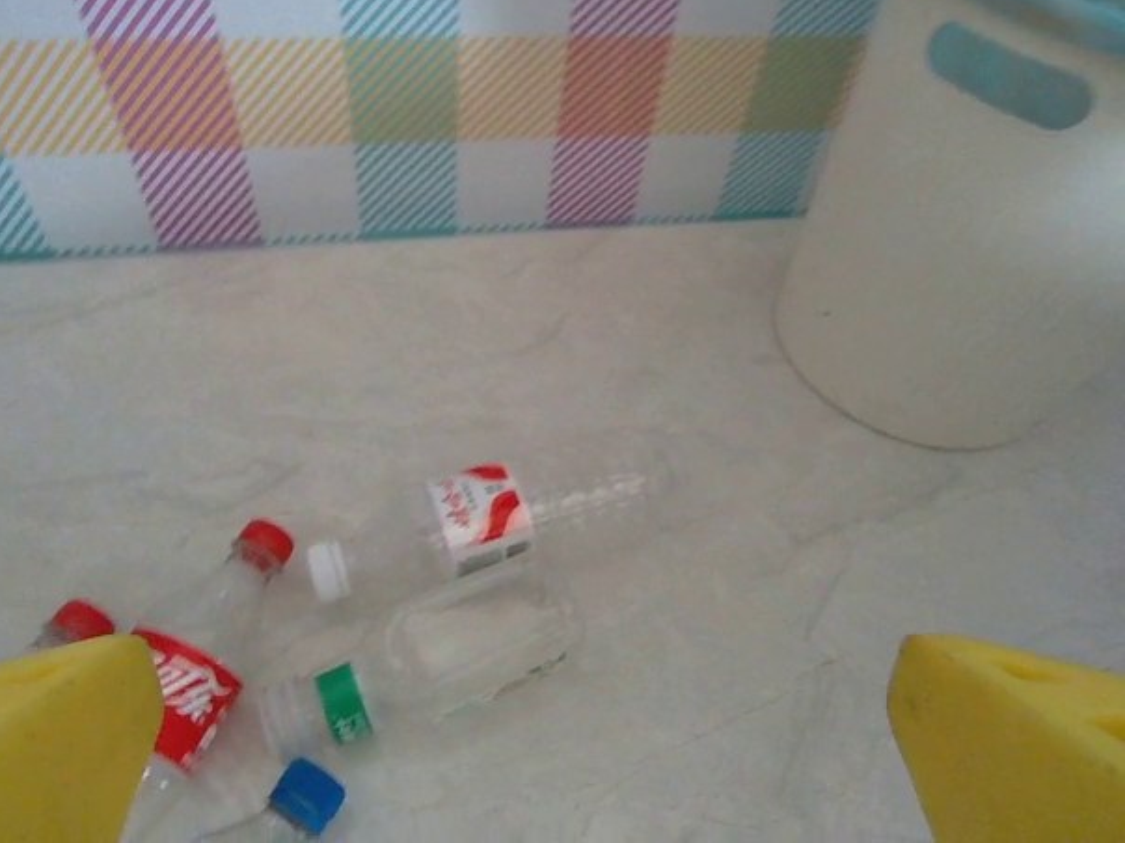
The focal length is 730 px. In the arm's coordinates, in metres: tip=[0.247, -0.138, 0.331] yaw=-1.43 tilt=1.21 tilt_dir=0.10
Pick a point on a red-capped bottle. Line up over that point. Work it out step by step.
Red-capped bottle: at (259, 549)
Spot straight below the gripper: below the picture
Error right in the picture: about -0.115 m
Error up in the picture: about 0.176 m
Picture right, in the arm's axes = (cos(yaw), sin(yaw)) = (cos(-1.43), sin(-1.43)) = (0.140, -0.990)
Picture up, in the arm's axes = (-sin(yaw), cos(yaw)) = (0.990, 0.140)
Move = error right * picture right + error up * picture up = -0.115 * (0.140, -0.990) + 0.176 * (0.990, 0.140) = (0.158, 0.138) m
Target = tip + move = (0.247, -0.138) + (0.158, 0.138) = (0.405, 0.000) m
Distance to move = sqrt(0.158^2 + 0.138^2) = 0.210 m
Lined up already (within 0.02 m)? 0.210 >= 0.02, so no
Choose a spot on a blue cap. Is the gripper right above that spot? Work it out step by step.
Blue cap: at (306, 791)
Spot straight below the gripper: below the picture
Error right in the picture: about -0.068 m
Error up in the picture: about 0.056 m
Picture right, in the arm's axes = (cos(yaw), sin(yaw)) = (cos(-1.43), sin(-1.43)) = (0.140, -0.990)
Picture up, in the arm's axes = (-sin(yaw), cos(yaw)) = (0.990, 0.140)
Move = error right * picture right + error up * picture up = -0.068 * (0.140, -0.990) + 0.056 * (0.990, 0.140) = (0.046, 0.075) m
Target = tip + move = (0.247, -0.138) + (0.046, 0.075) = (0.293, -0.063) m
Distance to move = sqrt(0.046^2 + 0.075^2) = 0.088 m
Lined up (within 0.02 m)? 0.088 >= 0.02, so no
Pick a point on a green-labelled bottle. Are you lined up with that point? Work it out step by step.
Green-labelled bottle: at (421, 667)
Spot straight below the gripper: below the picture
Error right in the picture: about -0.021 m
Error up in the picture: about 0.109 m
Picture right, in the arm's axes = (cos(yaw), sin(yaw)) = (cos(-1.43), sin(-1.43)) = (0.140, -0.990)
Picture up, in the arm's axes = (-sin(yaw), cos(yaw)) = (0.990, 0.140)
Move = error right * picture right + error up * picture up = -0.021 * (0.140, -0.990) + 0.109 * (0.990, 0.140) = (0.105, 0.036) m
Target = tip + move = (0.247, -0.138) + (0.105, 0.036) = (0.352, -0.102) m
Distance to move = sqrt(0.105^2 + 0.036^2) = 0.111 m
Lined up (within 0.02 m)? 0.111 >= 0.02, so no
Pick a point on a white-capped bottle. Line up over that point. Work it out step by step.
White-capped bottle: at (492, 518)
Spot straight below the gripper: below the picture
Error right in the picture: about 0.011 m
Error up in the picture: about 0.188 m
Picture right, in the arm's axes = (cos(yaw), sin(yaw)) = (cos(-1.43), sin(-1.43)) = (0.140, -0.990)
Picture up, in the arm's axes = (-sin(yaw), cos(yaw)) = (0.990, 0.140)
Move = error right * picture right + error up * picture up = 0.011 * (0.140, -0.990) + 0.188 * (0.990, 0.140) = (0.188, 0.015) m
Target = tip + move = (0.247, -0.138) + (0.188, 0.015) = (0.435, -0.123) m
Distance to move = sqrt(0.188^2 + 0.015^2) = 0.189 m
Lined up already (within 0.02 m)? 0.189 >= 0.02, so no
